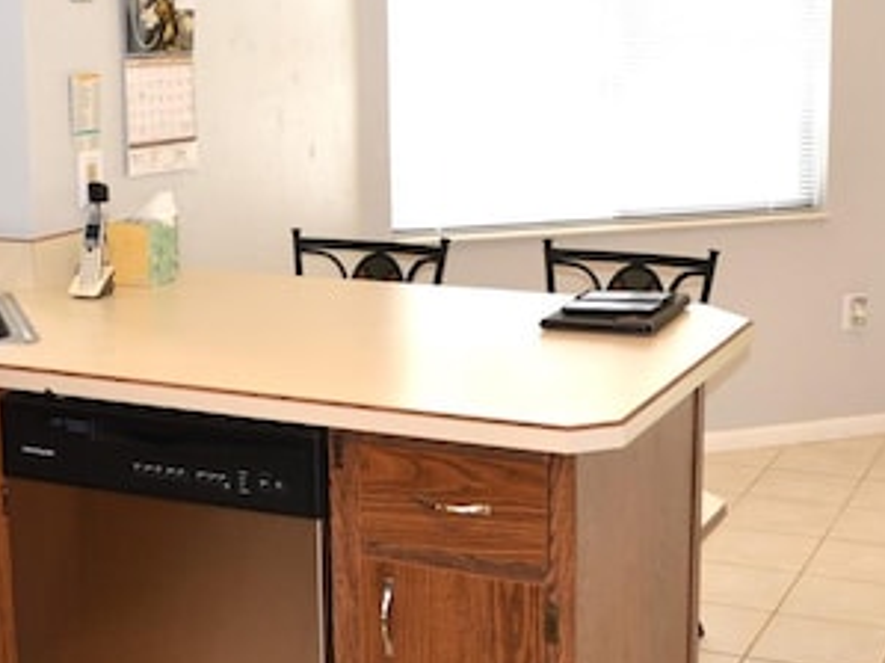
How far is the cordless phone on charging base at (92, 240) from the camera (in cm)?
338.7
